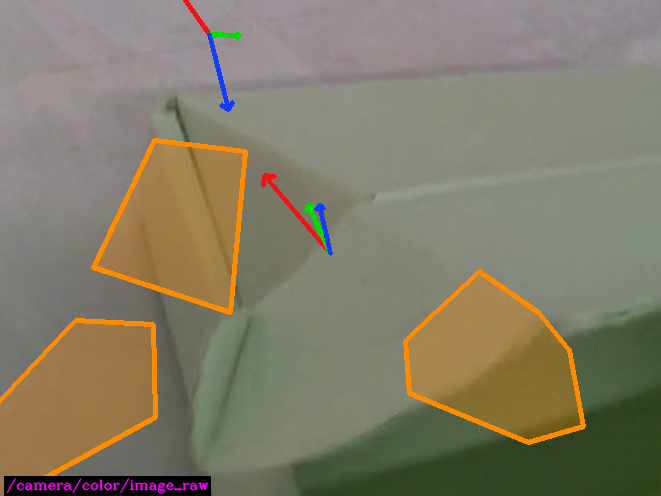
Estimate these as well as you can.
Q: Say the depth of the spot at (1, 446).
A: 18.4 cm
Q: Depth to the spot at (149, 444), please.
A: 19.3 cm
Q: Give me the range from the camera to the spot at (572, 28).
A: 29.9 cm
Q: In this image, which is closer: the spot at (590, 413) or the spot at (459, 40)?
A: The spot at (590, 413)
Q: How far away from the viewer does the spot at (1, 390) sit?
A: 18.9 cm
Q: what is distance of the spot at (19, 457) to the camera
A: 18.4 cm
